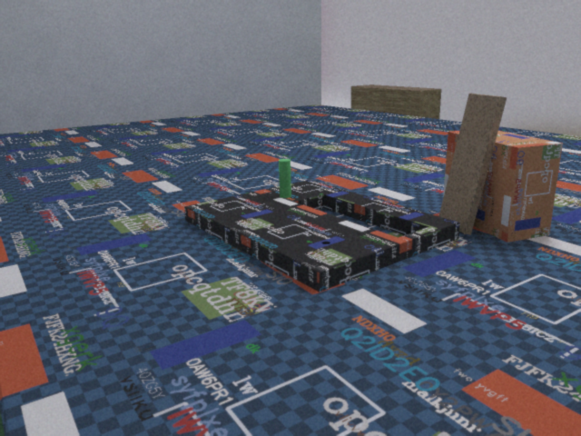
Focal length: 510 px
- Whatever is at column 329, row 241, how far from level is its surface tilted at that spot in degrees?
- Approx. 3 degrees.
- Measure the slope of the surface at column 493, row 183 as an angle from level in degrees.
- Approx. 90 degrees.
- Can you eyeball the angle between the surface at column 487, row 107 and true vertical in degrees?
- Approx. 11 degrees.
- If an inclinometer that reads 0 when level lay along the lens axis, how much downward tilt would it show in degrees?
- Approx. 18 degrees.
